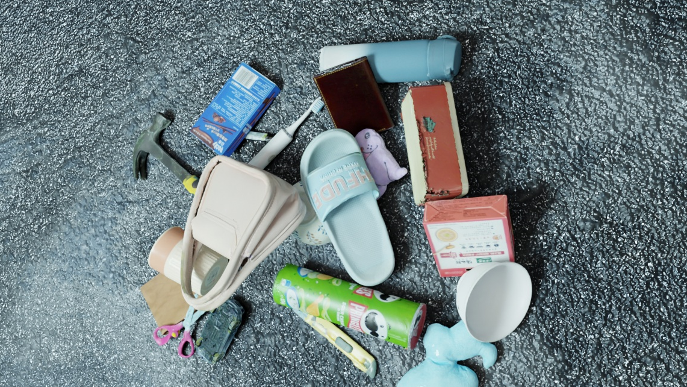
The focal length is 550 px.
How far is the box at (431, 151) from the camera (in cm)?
81.6
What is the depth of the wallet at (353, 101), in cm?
87.6
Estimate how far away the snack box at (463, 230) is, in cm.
79.0
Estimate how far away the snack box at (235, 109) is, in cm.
97.1
